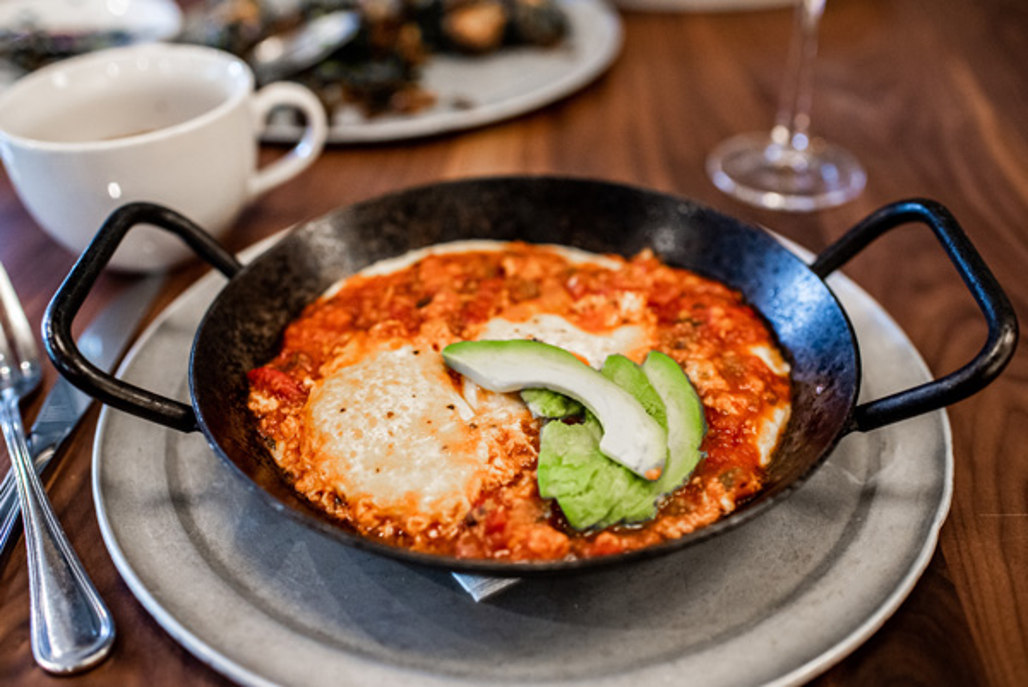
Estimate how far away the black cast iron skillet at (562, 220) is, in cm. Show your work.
Endpoints: (48, 360), (1009, 360)
True size: about 32.0 cm
Apparent size = 1009 - 48 = 961 px
Focal length: about 1020 px
Distance = focal length * true size / apparent size = 1020 * 32.0 / 961 = 34.0 cm
